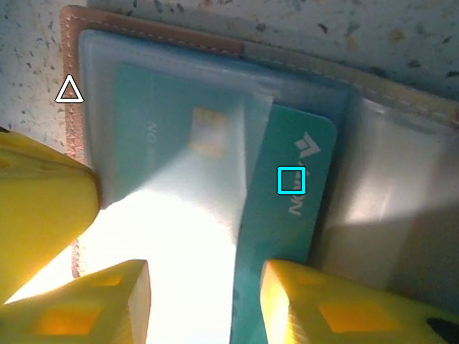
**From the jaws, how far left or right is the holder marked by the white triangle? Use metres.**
left by 0.044 meters

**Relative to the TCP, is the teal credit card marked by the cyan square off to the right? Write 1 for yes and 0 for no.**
1

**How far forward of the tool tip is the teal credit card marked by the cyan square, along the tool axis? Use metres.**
0.006 meters

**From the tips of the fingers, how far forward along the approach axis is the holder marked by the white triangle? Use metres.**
0.053 meters

